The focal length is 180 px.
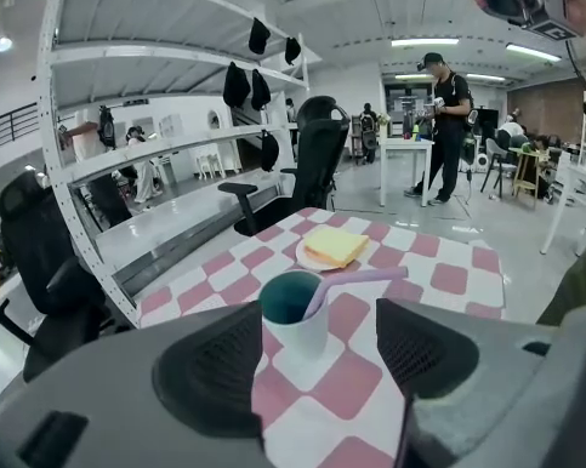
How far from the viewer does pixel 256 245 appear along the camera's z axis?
1.705 feet

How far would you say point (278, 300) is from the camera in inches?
9.35

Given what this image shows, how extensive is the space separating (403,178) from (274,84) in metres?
2.486

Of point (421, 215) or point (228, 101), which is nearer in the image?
point (228, 101)

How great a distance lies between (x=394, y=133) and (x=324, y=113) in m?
4.830

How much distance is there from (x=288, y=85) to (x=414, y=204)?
1883mm

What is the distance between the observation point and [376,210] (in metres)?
1.909

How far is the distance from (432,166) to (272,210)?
193.2cm

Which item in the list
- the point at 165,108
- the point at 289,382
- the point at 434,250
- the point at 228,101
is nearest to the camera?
the point at 289,382

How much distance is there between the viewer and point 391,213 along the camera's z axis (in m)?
1.780

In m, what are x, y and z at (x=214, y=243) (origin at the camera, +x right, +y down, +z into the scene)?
(-0.684, 0.085, 1.554)

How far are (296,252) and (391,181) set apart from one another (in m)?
2.845

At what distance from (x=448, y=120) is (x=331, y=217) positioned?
1.846 metres

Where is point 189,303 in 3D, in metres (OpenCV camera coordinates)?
(-0.223, 0.152, 0.368)

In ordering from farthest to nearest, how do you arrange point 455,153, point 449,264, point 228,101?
point 455,153
point 228,101
point 449,264

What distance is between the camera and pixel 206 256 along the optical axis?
1400 mm

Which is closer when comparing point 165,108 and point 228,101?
point 228,101

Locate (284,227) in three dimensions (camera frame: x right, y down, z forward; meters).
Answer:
(-0.027, -0.021, 0.579)

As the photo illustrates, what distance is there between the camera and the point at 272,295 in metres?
0.230

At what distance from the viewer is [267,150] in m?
1.113

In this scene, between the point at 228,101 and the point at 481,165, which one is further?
the point at 481,165

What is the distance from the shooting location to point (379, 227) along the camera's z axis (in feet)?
1.571

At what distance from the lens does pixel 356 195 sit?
2354 mm
